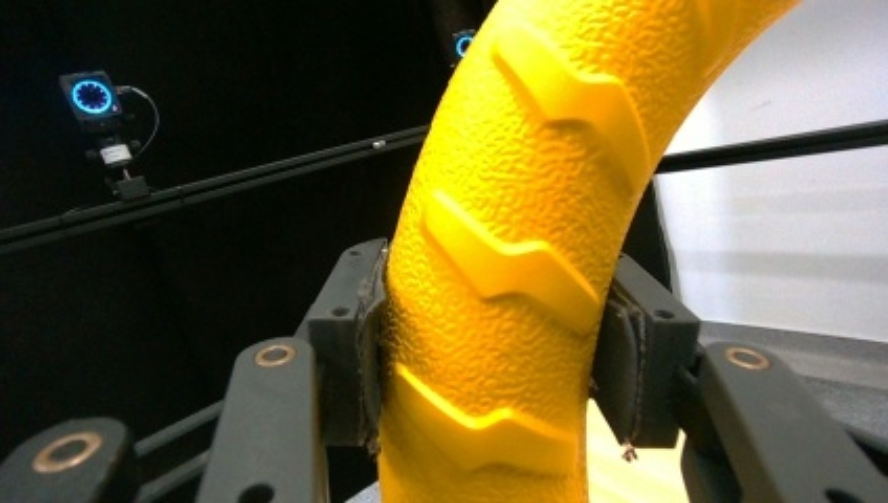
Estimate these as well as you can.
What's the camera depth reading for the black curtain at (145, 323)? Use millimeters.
I'd say 917 millimetres.
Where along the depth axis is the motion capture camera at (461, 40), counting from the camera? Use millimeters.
The motion capture camera at (461, 40) sits about 1239 millimetres away.
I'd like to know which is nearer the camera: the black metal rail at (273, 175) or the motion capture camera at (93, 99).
The motion capture camera is in front.
